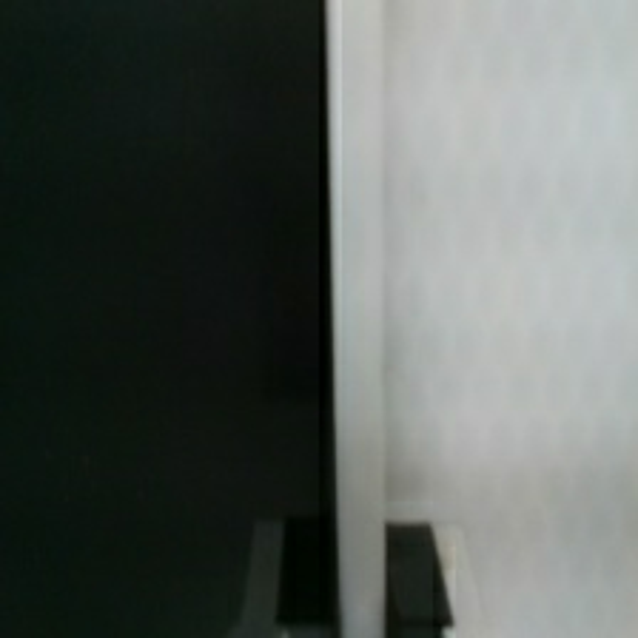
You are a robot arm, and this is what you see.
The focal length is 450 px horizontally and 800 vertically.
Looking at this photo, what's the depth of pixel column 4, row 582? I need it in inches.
5.6 inches
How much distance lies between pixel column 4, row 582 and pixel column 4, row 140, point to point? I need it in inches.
3.1 inches
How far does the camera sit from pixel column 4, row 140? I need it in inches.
4.9 inches
